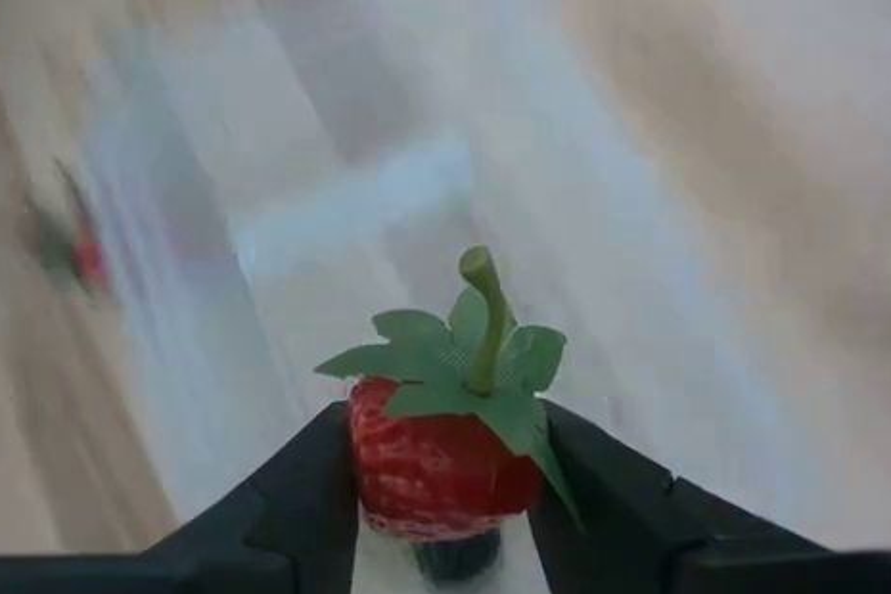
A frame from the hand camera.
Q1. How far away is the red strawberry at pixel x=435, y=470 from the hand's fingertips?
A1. Approximately 2.3 cm.

